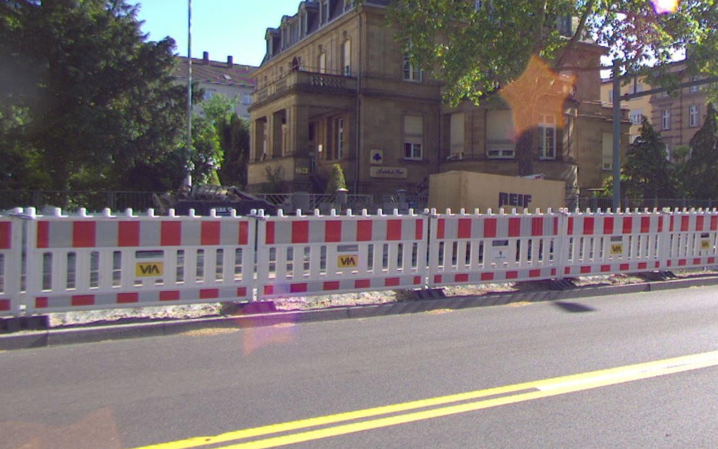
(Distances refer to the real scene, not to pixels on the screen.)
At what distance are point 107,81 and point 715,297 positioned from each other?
811 inches

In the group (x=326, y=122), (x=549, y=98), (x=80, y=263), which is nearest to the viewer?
(x=80, y=263)

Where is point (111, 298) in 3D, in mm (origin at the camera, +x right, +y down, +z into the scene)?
(-2500, 721, 7057)

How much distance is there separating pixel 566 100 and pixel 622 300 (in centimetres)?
2666

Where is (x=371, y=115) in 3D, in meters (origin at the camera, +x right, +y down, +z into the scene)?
(0.70, -5.39, 33.30)

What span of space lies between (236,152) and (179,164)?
26.2 m

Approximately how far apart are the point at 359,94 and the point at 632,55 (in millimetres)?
14090

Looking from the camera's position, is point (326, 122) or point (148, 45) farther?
point (326, 122)

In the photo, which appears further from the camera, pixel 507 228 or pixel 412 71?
pixel 412 71

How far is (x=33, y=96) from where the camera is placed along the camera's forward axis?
22452mm

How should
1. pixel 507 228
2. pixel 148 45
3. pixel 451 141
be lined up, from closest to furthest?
pixel 507 228 < pixel 148 45 < pixel 451 141

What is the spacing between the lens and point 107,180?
26.8 m

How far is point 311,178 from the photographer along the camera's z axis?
123ft

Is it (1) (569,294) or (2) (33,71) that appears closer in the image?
(1) (569,294)

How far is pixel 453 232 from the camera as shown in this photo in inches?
332

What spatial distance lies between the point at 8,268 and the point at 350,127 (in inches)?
755

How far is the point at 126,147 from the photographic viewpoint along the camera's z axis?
22831 millimetres

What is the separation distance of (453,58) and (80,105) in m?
12.9

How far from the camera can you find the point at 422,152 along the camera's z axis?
1360 inches

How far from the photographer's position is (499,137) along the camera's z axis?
3243 cm

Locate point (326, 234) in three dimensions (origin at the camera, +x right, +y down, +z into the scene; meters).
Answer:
(-0.36, 0.11, 7.80)

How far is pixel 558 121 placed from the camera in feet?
107

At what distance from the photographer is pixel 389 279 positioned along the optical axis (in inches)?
323
